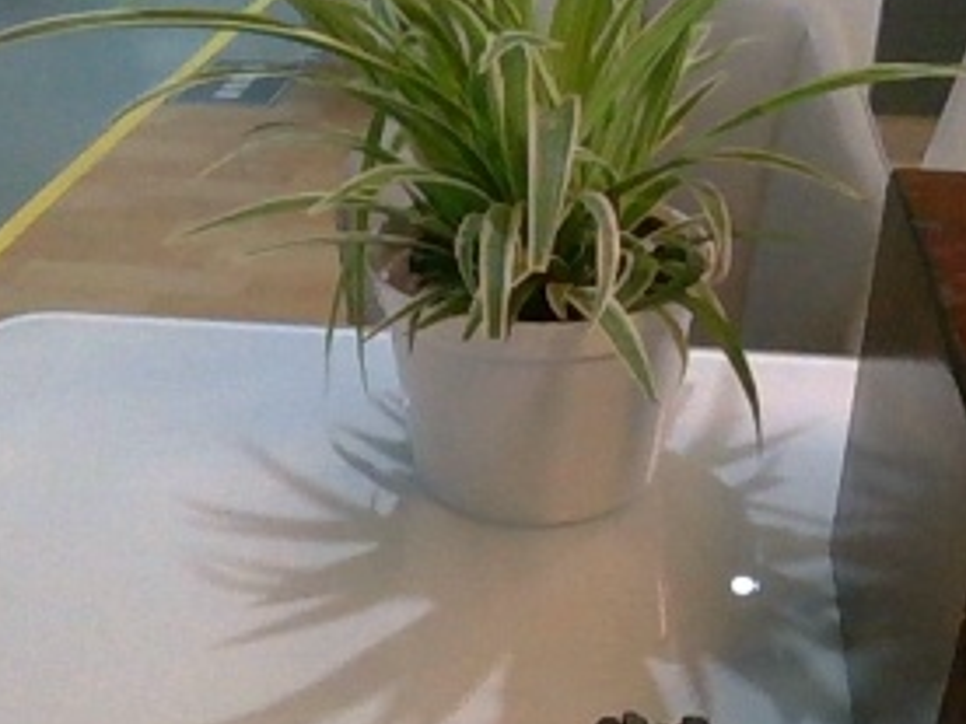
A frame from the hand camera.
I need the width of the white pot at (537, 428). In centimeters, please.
Around 13.1 cm
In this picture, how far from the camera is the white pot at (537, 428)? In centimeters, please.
Around 69.6 cm
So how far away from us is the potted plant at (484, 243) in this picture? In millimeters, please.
Around 583 mm
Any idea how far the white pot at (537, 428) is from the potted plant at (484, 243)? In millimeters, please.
Around 137 mm
